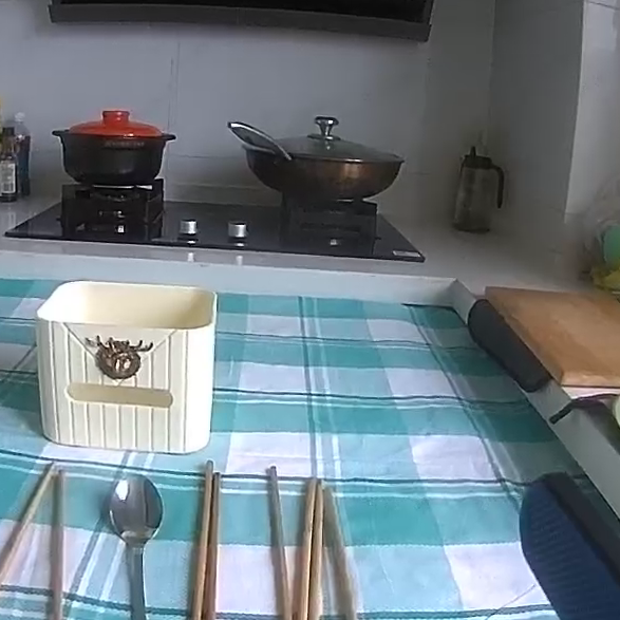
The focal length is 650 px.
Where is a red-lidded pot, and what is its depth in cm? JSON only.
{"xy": [111, 149], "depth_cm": 122.0}
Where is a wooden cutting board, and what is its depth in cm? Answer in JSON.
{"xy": [580, 335], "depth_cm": 72.1}
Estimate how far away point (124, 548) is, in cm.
45.4
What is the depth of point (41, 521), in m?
0.471
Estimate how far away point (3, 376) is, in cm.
71.1
